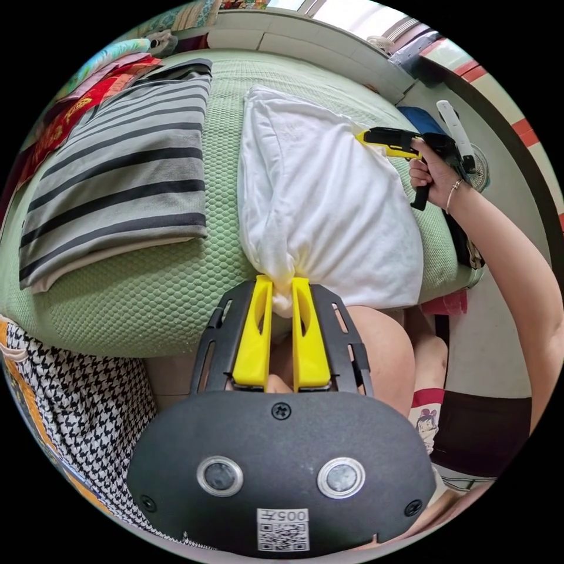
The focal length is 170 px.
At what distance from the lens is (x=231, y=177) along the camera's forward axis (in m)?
0.146

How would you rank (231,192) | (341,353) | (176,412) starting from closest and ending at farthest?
(176,412), (341,353), (231,192)

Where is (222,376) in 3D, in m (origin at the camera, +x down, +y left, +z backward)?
(0.038, 0.026, -0.061)

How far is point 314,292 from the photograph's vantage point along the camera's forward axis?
10.8 cm

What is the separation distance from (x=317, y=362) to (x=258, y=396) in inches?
1.20

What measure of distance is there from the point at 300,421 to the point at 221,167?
0.691ft

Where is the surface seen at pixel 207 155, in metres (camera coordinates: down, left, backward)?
(-0.142, 0.085, -0.136)

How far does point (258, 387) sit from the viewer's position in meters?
0.061

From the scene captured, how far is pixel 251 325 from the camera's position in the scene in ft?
0.275

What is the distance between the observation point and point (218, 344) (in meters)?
0.073

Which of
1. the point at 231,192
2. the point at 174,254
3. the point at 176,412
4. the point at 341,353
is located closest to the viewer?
the point at 176,412

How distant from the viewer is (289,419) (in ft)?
0.144

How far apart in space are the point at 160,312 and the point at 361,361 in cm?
14.8

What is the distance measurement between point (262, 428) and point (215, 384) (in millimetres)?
27

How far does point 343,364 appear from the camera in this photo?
67 mm

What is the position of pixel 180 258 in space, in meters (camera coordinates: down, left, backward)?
(-0.023, 0.089, -0.124)

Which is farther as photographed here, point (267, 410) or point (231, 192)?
point (231, 192)

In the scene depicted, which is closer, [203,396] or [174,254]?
[203,396]

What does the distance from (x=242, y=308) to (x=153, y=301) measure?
8.7 cm

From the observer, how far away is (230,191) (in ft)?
0.475

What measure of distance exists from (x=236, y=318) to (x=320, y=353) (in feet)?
0.155

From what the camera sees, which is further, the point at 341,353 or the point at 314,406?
the point at 341,353

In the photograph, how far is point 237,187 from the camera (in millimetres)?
145
